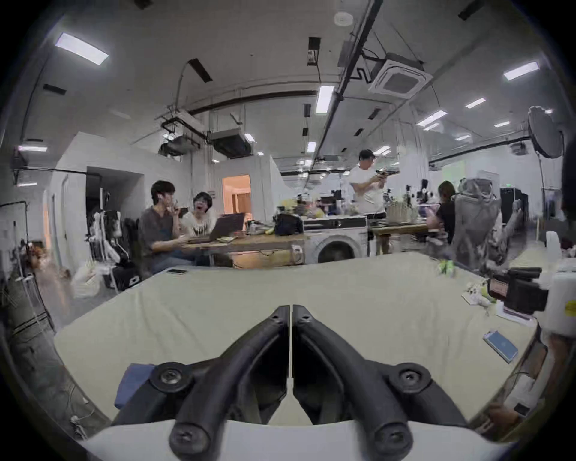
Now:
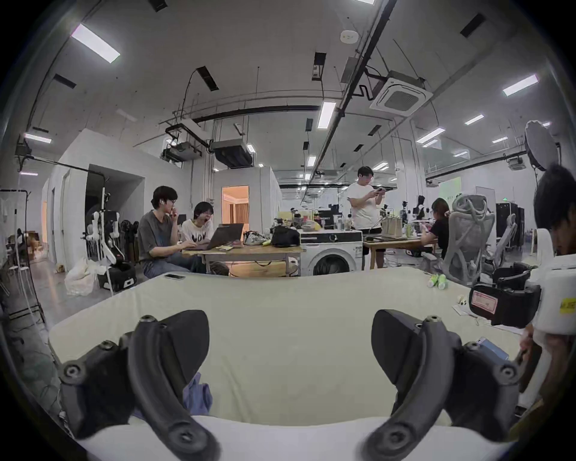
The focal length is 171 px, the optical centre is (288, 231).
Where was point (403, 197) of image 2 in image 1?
[406, 181]
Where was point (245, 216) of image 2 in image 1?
[247, 205]
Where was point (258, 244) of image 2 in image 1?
[260, 233]
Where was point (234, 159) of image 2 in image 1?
[233, 149]
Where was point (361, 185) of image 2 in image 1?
[363, 170]
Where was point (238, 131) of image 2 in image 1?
[235, 121]
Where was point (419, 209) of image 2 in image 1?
[423, 193]
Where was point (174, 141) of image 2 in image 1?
[170, 136]
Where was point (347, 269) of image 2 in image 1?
[353, 256]
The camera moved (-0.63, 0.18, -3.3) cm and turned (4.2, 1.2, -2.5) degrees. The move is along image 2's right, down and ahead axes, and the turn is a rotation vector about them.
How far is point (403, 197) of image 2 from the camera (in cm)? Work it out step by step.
In image 1: (406, 181)
Lens distortion: too large to triangulate
Depth ≈ 557.4 cm
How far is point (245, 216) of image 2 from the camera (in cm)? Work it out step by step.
In image 1: (247, 205)
Lens distortion: small
Without the rotation = (247, 205) rotated by (-4.2, -1.2, 2.5) degrees = (244, 216)
Shift in x = 244 − 245 = -1 px, too small to triangulate
Depth ≈ 651.0 cm
